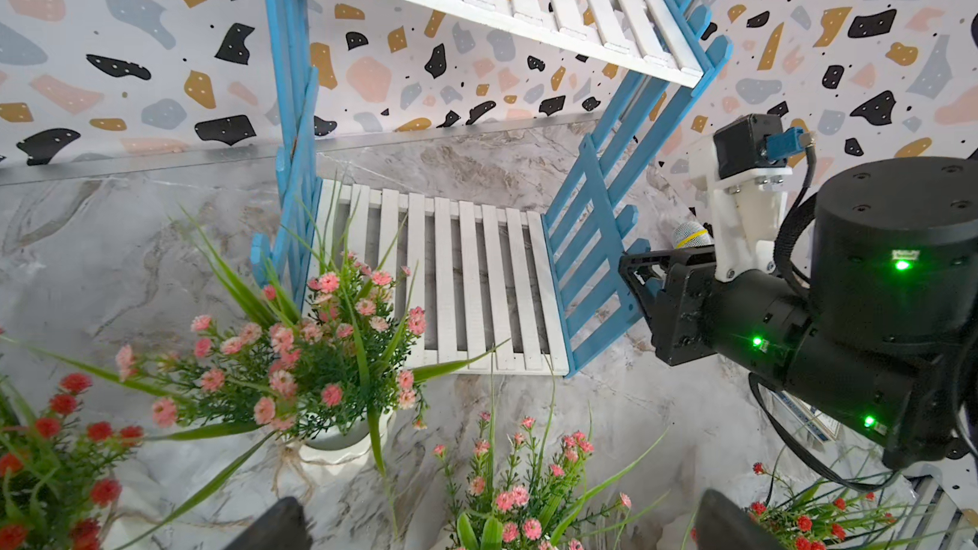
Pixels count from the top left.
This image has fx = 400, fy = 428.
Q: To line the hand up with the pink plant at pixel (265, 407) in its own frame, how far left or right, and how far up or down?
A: 5.0 in left; 2.6 in down
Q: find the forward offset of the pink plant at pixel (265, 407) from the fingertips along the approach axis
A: 4.1 in
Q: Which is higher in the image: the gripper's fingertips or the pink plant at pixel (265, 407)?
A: the pink plant at pixel (265, 407)
